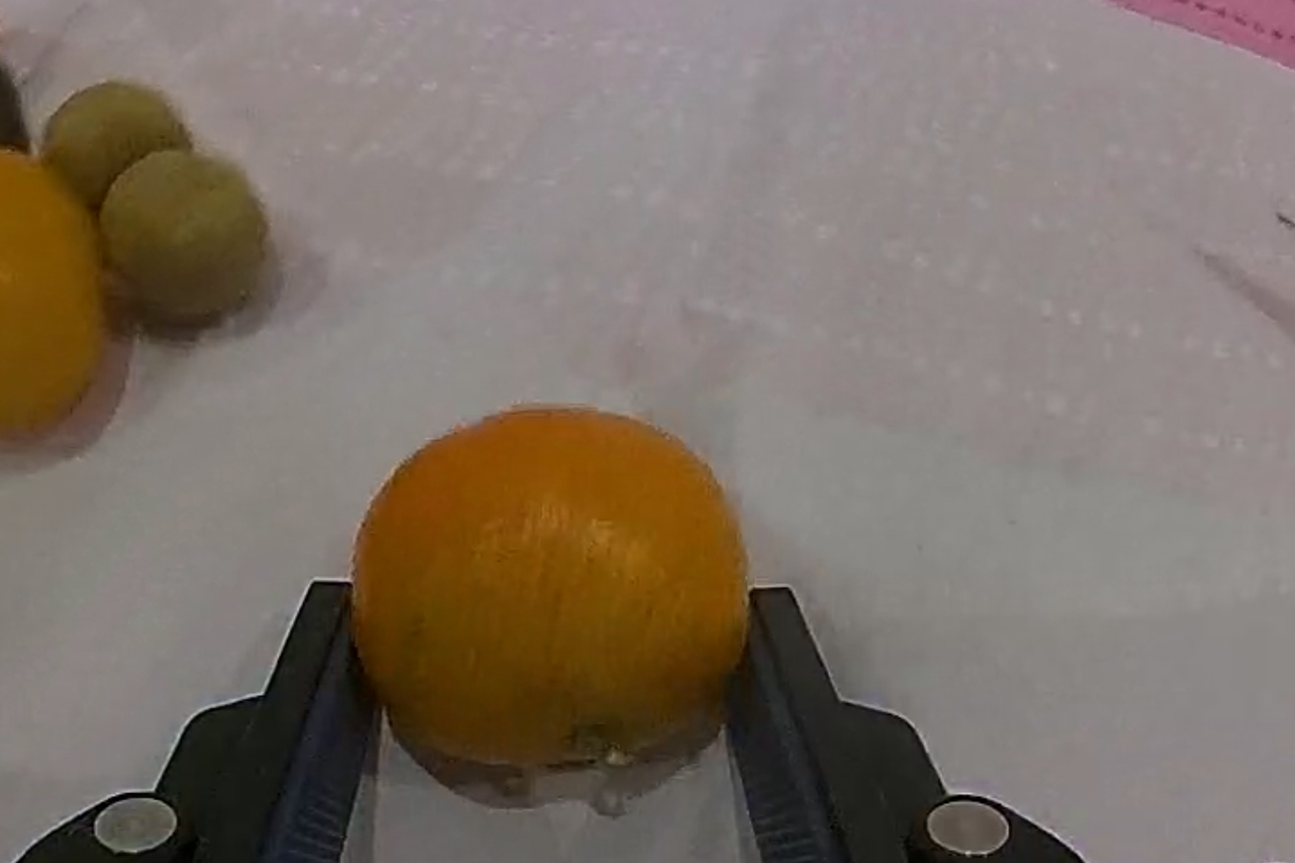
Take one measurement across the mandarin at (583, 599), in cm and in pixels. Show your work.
True size ≈ 3.8 cm
Edges: (352, 599), (746, 599)
Apparent size = 746 - 352 = 394 px
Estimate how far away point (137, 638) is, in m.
0.129
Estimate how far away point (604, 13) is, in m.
0.206
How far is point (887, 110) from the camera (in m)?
0.189
